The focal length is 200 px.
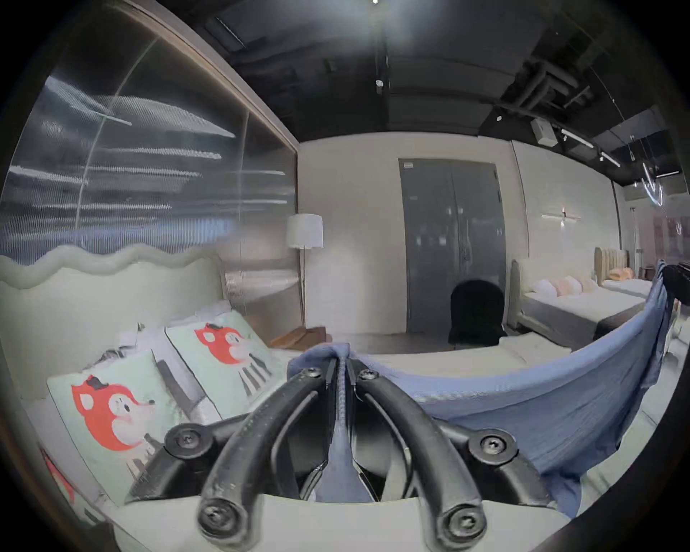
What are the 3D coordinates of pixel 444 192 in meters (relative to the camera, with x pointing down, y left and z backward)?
(-1.071, -1.276, -2.301)

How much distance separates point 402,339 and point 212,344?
223.5cm

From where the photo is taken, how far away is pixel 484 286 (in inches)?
60.09

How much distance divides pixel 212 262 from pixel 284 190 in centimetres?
151.3

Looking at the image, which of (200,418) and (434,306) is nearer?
(200,418)

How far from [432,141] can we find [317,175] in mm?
1680

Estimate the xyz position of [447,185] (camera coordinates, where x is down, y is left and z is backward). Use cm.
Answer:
(-116.8, -132.4, -228.4)

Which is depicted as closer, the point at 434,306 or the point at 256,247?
the point at 256,247

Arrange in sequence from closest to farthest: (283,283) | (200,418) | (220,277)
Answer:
(200,418)
(220,277)
(283,283)

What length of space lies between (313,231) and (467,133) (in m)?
2.610

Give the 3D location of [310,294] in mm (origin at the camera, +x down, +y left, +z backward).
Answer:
(257, 468, -2676)

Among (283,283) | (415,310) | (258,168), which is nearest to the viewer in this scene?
(258,168)

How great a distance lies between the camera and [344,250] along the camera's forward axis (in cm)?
256.3

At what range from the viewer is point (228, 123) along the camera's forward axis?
117.0cm

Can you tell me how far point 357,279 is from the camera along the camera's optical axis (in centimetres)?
256.7

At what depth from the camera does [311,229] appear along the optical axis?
183.5 cm

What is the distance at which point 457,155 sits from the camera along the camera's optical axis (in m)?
2.206

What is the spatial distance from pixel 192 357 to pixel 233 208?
119.6cm

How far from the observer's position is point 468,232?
230.1 cm

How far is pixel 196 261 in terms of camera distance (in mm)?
954

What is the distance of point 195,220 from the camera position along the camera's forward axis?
39.38 inches

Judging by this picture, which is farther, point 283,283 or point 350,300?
point 350,300

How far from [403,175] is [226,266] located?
2.268 meters
